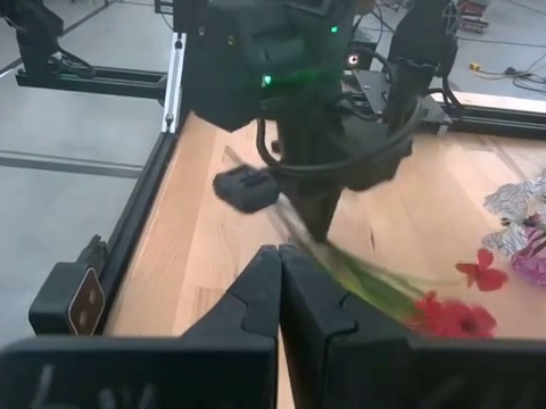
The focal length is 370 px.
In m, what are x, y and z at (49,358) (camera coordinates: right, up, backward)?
(-0.020, -0.014, -0.032)

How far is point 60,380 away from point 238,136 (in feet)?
1.669

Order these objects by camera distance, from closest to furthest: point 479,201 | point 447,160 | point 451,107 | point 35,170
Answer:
point 479,201 → point 447,160 → point 451,107 → point 35,170

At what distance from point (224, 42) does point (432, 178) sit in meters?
0.375

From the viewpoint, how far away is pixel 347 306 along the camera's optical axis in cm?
7.0

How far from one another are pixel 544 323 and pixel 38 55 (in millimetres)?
713

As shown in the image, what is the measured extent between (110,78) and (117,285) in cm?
41.7

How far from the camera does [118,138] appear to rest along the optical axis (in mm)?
1966

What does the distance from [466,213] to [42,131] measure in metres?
2.136

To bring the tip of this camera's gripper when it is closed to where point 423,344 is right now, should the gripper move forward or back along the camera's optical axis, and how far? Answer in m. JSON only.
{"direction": "back", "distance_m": 0.071}

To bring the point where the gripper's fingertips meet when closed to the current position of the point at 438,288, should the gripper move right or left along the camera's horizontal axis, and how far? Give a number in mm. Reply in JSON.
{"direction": "right", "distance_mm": 151}

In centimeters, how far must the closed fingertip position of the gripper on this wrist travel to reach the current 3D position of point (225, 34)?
16.5

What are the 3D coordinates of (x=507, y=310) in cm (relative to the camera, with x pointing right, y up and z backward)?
(20.8, -9.5, -34.7)

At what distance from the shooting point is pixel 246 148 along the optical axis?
0.504m

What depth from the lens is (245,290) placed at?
0.245 ft

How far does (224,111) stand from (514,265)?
13.22 inches

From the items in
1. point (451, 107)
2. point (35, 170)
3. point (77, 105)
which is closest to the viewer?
point (451, 107)

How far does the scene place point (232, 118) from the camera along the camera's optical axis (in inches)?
9.49

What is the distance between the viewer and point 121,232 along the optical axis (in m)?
0.345

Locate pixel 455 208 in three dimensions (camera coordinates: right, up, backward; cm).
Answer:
(21.6, -0.5, -45.8)

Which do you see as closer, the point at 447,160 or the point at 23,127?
the point at 447,160

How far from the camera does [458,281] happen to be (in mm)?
367

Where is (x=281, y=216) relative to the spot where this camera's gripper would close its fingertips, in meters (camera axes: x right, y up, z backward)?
(0.007, 0.005, -0.293)

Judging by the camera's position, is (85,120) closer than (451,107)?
No

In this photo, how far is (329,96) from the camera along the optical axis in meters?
0.286

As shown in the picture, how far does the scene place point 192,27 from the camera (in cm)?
52.4

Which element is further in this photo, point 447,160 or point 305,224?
point 447,160
